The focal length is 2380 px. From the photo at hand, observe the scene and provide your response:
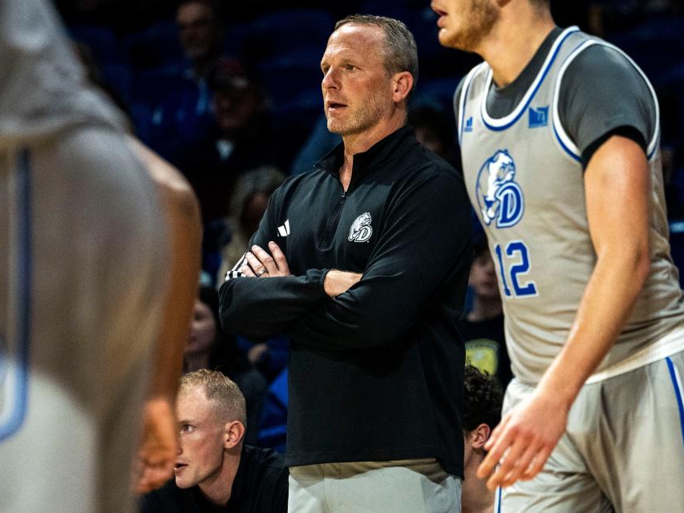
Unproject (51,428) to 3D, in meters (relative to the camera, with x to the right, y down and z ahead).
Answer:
(-0.27, 0.16, 2.23)

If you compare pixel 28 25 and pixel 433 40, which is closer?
pixel 28 25

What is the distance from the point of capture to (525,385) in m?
6.17

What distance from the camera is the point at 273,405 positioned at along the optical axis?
1092 cm

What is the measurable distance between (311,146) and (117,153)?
1251 cm

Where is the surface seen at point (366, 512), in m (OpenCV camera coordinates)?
(0.07, 0.75, 7.00)

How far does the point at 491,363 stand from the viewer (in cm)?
1062

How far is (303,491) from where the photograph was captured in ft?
23.5

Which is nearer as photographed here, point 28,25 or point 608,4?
point 28,25

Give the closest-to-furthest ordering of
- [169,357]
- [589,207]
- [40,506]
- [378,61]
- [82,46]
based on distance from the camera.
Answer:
[40,506], [169,357], [589,207], [378,61], [82,46]

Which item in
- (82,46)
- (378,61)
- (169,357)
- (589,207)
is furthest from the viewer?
(82,46)

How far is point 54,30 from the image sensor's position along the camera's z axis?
2284mm

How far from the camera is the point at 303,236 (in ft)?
24.6

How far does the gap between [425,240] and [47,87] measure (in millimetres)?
4892

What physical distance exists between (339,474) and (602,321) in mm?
2011

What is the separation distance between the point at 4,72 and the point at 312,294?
4.86m

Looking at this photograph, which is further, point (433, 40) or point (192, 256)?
point (433, 40)

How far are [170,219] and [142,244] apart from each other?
3.80ft

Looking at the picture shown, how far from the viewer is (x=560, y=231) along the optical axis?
581cm

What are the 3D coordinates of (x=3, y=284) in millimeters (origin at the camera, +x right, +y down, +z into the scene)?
(-306, 26, 2152)

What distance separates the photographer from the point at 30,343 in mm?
2187

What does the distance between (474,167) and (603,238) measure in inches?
37.7

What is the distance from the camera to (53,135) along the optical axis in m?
2.18
